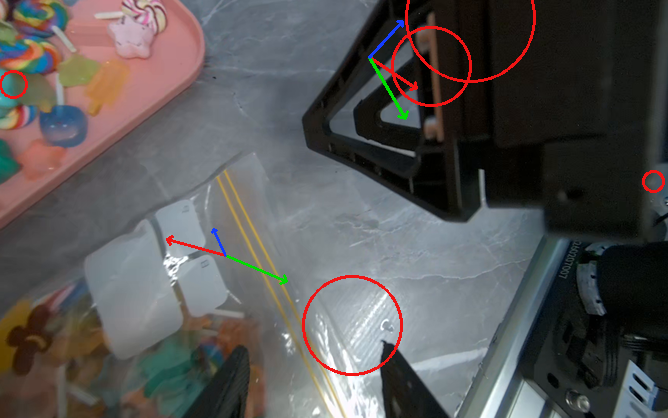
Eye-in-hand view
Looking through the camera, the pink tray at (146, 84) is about 154 mm away.
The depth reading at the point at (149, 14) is 158 mm.
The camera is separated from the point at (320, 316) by 157 mm.
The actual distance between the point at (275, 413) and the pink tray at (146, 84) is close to 198 mm.
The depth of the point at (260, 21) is 192 mm.
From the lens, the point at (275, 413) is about 139 mm away.
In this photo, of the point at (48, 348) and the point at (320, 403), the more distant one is the point at (320, 403).
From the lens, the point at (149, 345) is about 110 mm away.
